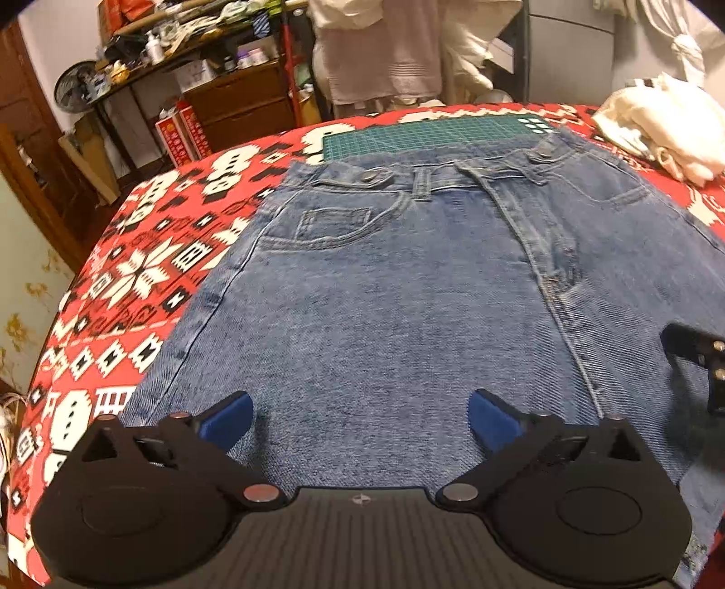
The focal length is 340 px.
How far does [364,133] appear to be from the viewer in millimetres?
369

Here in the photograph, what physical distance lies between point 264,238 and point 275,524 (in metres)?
0.226

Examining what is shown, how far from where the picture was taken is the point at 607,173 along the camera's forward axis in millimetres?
242

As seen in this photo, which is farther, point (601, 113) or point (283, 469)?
point (601, 113)

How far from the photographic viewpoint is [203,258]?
0.876ft

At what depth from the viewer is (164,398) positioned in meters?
0.177

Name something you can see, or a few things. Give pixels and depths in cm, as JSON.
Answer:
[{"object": "red patterned desk", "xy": [136, 272], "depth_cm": 27.8}, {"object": "green cutting mat", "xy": [431, 134], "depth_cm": 34.6}, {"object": "denim shorts", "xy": [408, 295], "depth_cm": 19.4}]

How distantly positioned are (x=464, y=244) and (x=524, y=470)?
0.171 meters

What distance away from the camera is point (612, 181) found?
23.3cm

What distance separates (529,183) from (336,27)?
2.171 ft

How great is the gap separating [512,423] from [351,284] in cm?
13.3

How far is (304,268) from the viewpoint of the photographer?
0.725ft

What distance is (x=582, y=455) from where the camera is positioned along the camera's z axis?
6.5 centimetres

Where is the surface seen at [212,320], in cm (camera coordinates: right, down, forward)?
(-10.0, 0.3, 21.0)

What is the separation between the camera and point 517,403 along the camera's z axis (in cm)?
14.6

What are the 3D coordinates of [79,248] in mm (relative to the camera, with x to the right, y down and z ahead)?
(-1351, -325, 1167)

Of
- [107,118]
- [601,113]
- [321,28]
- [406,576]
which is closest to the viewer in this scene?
[406,576]
